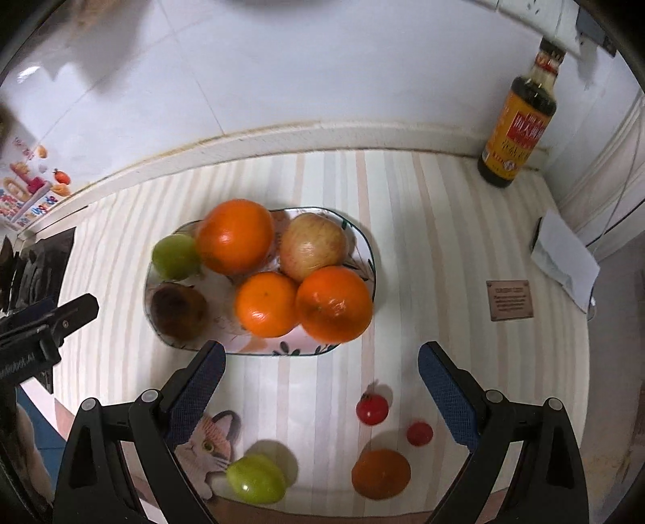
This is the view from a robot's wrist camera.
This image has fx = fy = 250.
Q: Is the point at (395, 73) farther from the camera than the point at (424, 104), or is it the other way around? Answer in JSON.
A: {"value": "point at (424, 104)"}
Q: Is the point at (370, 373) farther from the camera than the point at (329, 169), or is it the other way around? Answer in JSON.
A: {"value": "point at (329, 169)"}
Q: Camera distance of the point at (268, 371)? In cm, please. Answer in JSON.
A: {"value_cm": 24.5}
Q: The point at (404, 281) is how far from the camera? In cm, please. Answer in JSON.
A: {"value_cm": 26.3}
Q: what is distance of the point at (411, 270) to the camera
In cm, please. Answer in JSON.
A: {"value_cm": 26.6}
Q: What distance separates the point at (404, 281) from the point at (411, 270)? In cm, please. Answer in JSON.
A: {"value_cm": 1.5}
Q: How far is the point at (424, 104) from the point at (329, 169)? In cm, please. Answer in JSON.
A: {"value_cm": 16.5}
